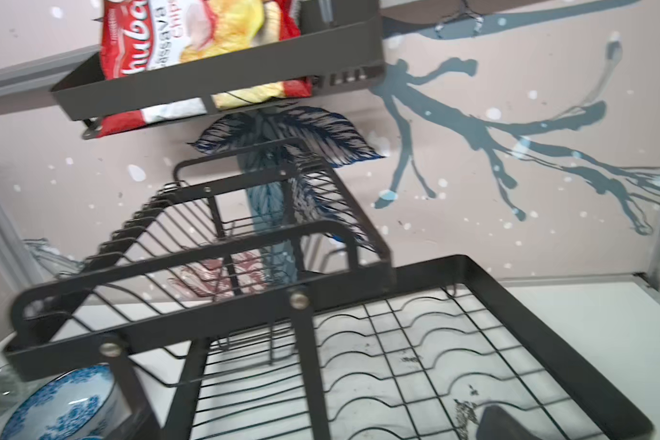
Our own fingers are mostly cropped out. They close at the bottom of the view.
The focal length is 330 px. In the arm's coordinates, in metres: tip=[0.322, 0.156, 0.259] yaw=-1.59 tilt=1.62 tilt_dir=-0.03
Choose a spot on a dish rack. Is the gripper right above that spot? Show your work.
Dish rack: at (348, 362)
Spot straight below the gripper: below the picture
Gap right in the picture ≈ 0.010 m
Gap up in the picture ≈ 0.252 m
Picture right, in the arm's axes = (cos(yaw), sin(yaw)) = (cos(-1.59), sin(-1.59)) = (-0.019, -1.000)
Picture up, in the arm's axes = (-sin(yaw), cos(yaw)) = (1.000, -0.019)
Move = gap right × picture right + gap up × picture up = 0.010 × (-0.019, -1.000) + 0.252 × (1.000, -0.019) = (0.252, -0.015) m
Goal = tip + move = (0.322, 0.156) + (0.252, -0.015) = (0.574, 0.141) m
Distance to move = √(0.252² + (-0.015)²) = 0.252 m
Lined up (within 0.02 m)? 0.252 ≥ 0.02, so no
